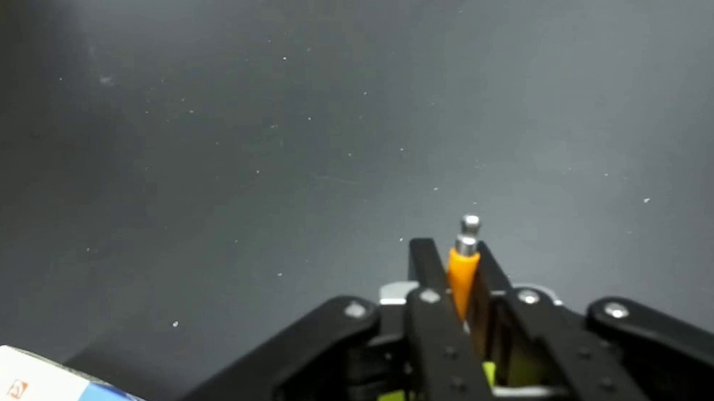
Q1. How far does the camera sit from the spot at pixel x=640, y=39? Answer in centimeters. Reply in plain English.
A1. Maybe 35.5 cm.

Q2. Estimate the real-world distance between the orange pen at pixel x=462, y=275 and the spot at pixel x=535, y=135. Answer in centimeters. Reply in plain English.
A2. I'd say 19.6 cm.

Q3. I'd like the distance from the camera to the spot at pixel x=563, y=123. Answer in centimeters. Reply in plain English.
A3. Roughly 32.5 cm.

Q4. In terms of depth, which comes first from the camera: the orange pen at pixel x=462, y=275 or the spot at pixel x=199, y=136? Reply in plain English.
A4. It looks like the orange pen at pixel x=462, y=275 is nearer.

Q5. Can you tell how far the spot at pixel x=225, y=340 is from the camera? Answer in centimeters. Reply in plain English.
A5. It's roughly 27.1 cm from the lens.

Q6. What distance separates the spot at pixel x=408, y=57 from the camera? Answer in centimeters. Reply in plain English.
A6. Roughly 36.1 cm from the viewpoint.

